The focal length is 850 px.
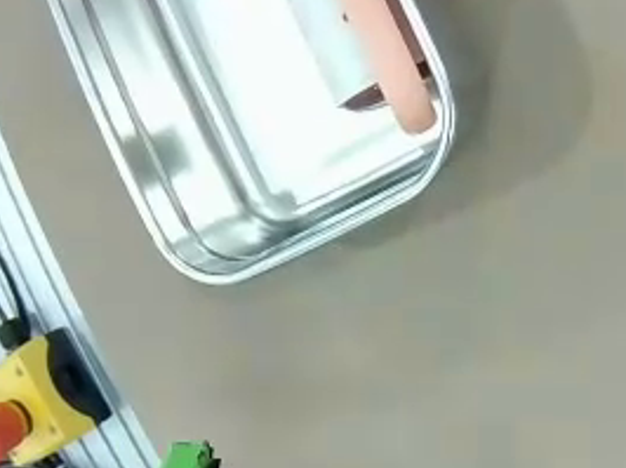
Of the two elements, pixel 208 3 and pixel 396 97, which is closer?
pixel 396 97

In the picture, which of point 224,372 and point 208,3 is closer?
point 208,3

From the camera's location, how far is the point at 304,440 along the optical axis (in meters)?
0.37

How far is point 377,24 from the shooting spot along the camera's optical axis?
0.25 meters

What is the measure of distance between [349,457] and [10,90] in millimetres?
243

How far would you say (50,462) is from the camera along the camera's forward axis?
69.6cm

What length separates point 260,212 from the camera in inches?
13.35

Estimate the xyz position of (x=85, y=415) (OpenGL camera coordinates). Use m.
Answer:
(-0.176, -0.135, -0.625)

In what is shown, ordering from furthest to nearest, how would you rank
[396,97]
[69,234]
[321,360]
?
1. [69,234]
2. [321,360]
3. [396,97]

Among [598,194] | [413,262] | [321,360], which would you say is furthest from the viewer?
[321,360]

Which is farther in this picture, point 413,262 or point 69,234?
point 69,234

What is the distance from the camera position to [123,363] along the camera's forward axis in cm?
41.3

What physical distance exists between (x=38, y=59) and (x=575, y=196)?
0.26 metres

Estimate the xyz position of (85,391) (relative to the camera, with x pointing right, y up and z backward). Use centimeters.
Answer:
(-17.7, -11.9, -63.5)

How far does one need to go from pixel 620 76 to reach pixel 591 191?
1.64 inches

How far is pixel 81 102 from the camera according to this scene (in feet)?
1.27

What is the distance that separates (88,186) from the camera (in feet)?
1.30

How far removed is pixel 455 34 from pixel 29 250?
45.6 centimetres

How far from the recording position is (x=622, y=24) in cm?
26.5

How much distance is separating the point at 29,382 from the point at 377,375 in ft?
1.17

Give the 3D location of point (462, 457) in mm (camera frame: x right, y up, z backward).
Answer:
(59, -91, -334)

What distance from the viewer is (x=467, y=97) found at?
0.30 metres

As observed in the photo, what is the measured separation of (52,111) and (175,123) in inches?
3.83
